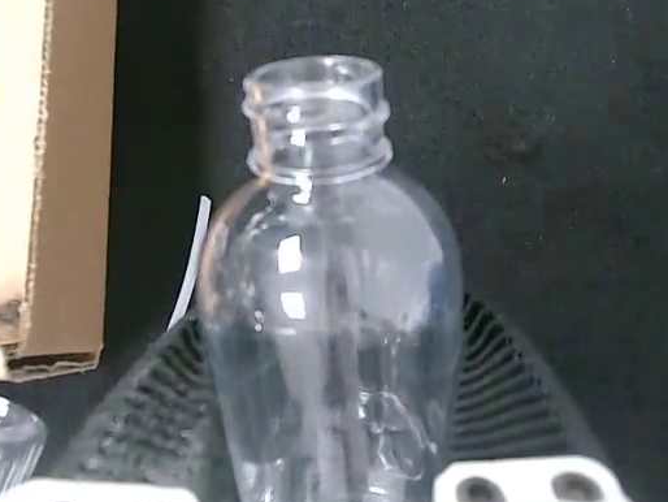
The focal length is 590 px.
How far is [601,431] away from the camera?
17.1 centimetres

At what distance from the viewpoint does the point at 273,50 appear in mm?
190

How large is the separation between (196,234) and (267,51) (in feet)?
0.21

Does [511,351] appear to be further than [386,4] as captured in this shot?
No

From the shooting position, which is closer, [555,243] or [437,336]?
[437,336]

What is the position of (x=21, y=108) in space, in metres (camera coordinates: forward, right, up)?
(0.188, -0.099, 0.045)

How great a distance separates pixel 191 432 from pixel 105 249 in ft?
0.27

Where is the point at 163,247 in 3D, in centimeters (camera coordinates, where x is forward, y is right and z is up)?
(18.2, -5.2, 0.1)

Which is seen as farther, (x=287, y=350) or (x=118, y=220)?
(x=118, y=220)

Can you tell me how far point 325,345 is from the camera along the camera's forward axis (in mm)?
119

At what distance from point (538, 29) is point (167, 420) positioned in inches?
6.33

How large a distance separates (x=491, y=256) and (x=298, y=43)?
92 millimetres

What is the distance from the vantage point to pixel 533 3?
0.19 m

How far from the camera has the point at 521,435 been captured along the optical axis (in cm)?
11.2

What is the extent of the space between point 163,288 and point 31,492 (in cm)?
8.5

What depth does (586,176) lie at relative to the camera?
0.18 m

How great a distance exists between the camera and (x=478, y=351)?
0.438ft

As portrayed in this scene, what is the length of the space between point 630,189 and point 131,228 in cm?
15.4

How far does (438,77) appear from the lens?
0.19 m

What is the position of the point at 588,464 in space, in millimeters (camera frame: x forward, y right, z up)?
(101, 43, -36)

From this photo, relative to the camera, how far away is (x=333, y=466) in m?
0.12
